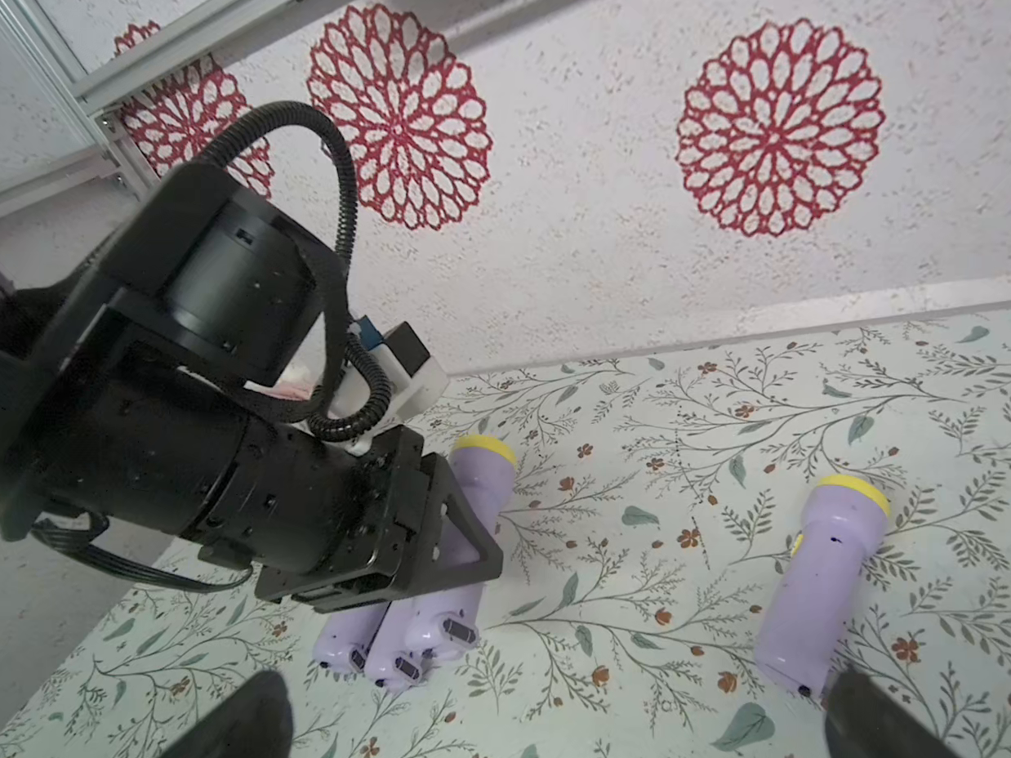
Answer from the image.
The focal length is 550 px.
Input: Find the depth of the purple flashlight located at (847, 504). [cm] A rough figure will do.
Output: 33 centimeters
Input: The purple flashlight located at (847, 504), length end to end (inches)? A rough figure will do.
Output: 5 inches
